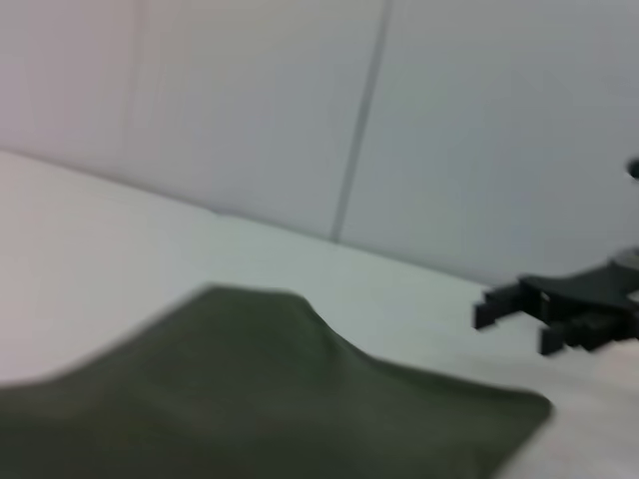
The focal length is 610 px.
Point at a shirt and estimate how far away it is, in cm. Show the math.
Pixel: (261, 398)
Edge pixels: (34, 382), (474, 382)
Span in pixels = 474 - 34 = 440 px
True span ≈ 31.8 cm
Distance = focal length · true span / span in pixels = 610 · 31.8 / 440 = 44.1 cm
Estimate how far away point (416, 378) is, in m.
0.470
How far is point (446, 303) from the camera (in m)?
0.689
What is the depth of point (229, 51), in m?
0.880
